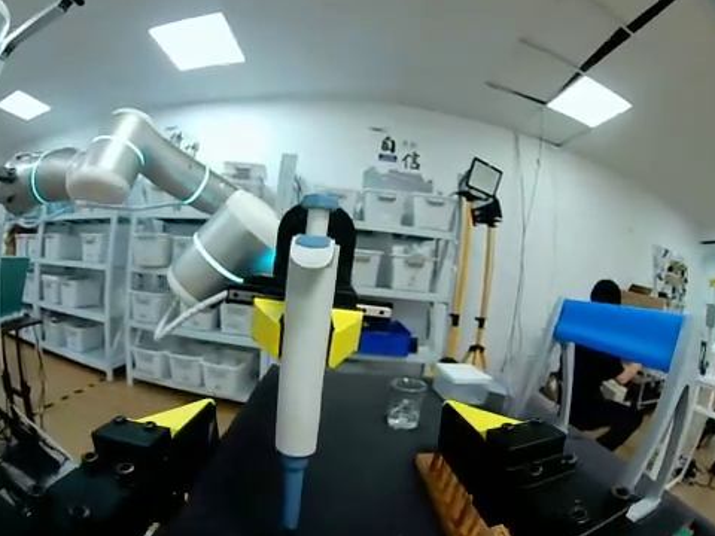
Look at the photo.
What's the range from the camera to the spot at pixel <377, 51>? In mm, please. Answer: About 1875 mm
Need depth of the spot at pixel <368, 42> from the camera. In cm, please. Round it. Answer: About 177 cm
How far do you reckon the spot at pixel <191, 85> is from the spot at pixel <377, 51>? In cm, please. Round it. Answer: About 167 cm
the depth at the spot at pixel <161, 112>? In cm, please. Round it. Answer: About 249 cm
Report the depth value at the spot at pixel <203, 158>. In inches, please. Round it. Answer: About 98 in
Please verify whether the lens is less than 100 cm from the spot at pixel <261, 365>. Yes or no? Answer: No
